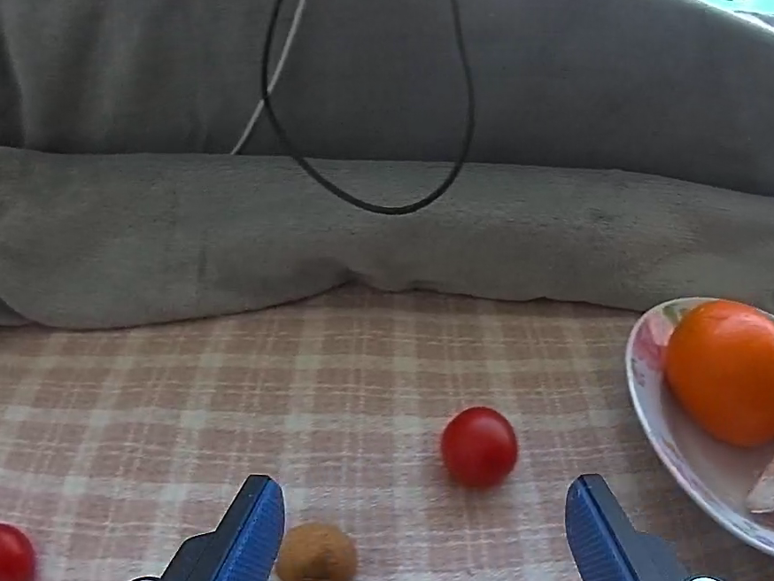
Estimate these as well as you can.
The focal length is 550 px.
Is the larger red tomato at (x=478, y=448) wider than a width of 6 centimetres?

No.

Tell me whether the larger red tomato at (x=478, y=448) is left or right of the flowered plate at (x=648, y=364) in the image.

left

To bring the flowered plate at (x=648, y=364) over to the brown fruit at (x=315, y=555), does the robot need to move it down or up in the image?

down

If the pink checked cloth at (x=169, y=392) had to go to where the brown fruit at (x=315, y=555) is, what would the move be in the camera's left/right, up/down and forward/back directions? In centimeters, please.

right 8.5; down 4.8; back 7.0

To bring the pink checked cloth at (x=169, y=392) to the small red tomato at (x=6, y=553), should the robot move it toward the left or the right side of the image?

left

